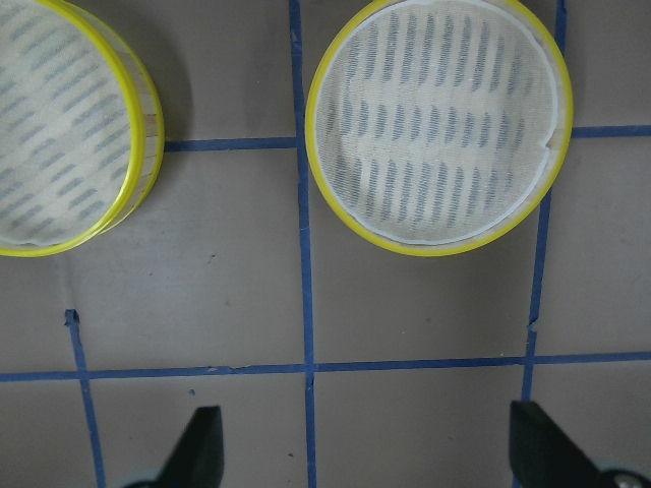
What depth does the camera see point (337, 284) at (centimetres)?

Point (337, 284) sits 48.5 centimeters from the camera.

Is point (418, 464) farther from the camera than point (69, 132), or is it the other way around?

Out of point (418, 464) and point (69, 132), the one further from the camera is point (418, 464).

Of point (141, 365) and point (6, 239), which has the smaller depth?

Depth-wise, of point (141, 365) and point (6, 239), the nearer is point (6, 239).

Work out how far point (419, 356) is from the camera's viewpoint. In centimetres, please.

The distance between the lens and point (419, 356) is 50.6 centimeters.

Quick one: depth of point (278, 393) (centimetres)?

From the viewpoint of this photo, point (278, 393) is 51.5 centimeters away.

